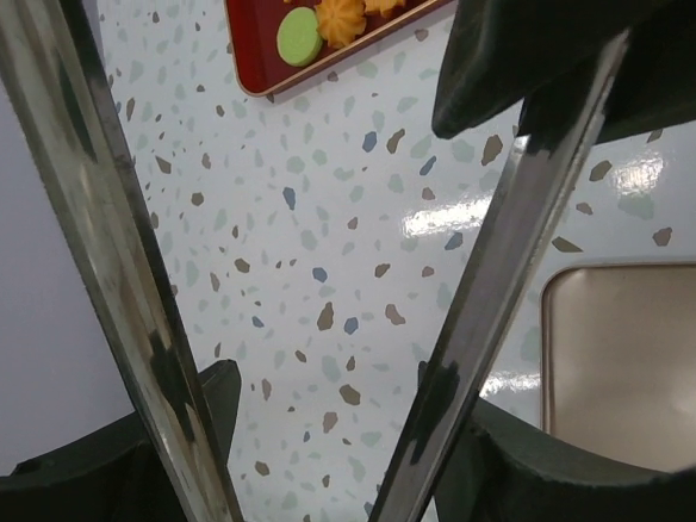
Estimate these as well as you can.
To centre the brown tray at (635, 334) in a zoomed-in view, which direction should the view window pan, right or left?
right

Suppose the right side of the image were blacked out. Would the part of the brown tray at (635, 334) be hidden?
yes

